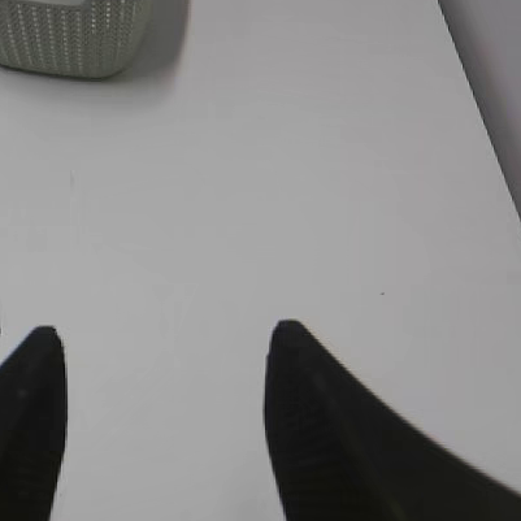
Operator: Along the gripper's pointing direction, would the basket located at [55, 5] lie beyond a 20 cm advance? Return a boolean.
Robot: true
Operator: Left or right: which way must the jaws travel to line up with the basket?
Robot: My answer: left.
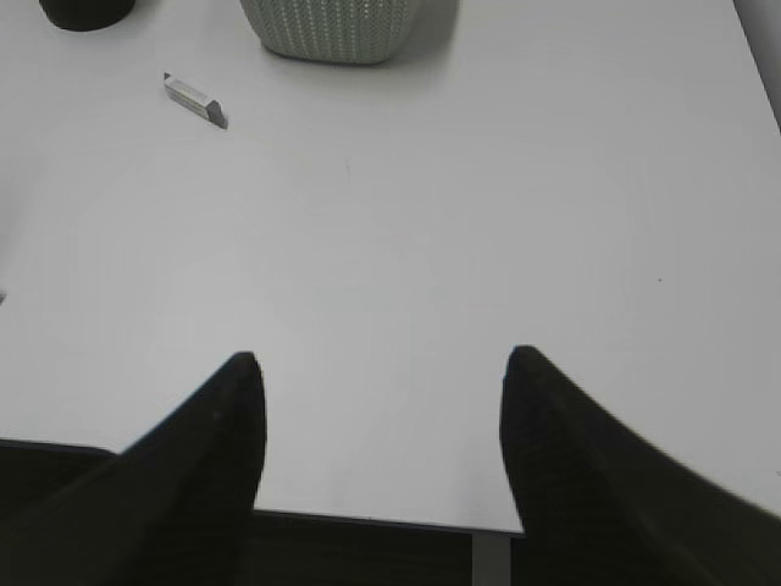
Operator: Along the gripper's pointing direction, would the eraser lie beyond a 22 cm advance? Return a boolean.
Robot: true
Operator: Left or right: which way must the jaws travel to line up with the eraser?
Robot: My answer: left.
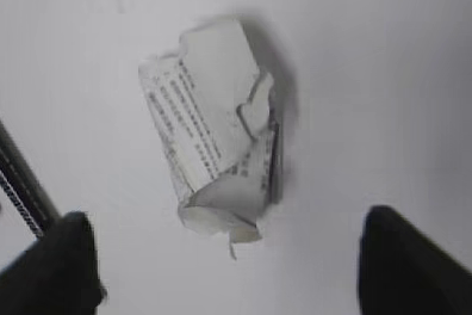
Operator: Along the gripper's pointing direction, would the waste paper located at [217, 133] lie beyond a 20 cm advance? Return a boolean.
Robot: false
